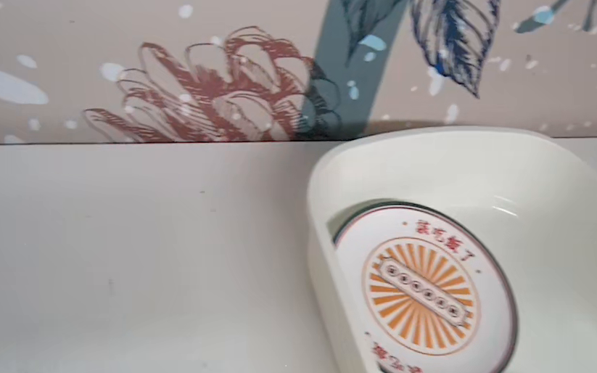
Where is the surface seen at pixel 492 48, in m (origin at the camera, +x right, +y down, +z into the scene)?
(0.214, -0.138, 0.568)

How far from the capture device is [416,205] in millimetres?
482

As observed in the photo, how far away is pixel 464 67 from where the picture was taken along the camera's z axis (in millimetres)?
577

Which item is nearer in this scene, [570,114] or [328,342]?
[328,342]

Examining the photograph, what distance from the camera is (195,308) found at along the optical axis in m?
0.390

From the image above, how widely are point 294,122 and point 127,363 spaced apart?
0.302 meters

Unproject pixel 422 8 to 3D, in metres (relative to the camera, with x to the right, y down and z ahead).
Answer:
(0.121, -0.159, 0.505)

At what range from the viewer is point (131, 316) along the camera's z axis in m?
0.372

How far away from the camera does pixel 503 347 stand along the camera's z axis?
41.5cm

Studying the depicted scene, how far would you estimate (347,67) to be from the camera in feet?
1.729

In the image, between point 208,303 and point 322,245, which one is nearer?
point 322,245

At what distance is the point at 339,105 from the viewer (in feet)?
1.829

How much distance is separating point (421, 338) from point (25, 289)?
32.2 cm

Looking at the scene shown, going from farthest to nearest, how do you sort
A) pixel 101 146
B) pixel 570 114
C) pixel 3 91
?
pixel 570 114 > pixel 101 146 > pixel 3 91

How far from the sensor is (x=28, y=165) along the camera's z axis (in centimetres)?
43.7

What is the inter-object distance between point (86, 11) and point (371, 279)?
12.39 inches

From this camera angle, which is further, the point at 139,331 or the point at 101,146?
the point at 101,146

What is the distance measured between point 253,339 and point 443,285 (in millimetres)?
185

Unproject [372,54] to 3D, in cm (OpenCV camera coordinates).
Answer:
(7.6, -12.4, 52.5)

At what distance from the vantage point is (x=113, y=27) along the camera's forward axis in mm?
425

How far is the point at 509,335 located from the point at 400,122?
10.71 inches

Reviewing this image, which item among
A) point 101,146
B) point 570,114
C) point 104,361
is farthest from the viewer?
point 570,114

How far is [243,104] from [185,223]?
5.53 inches
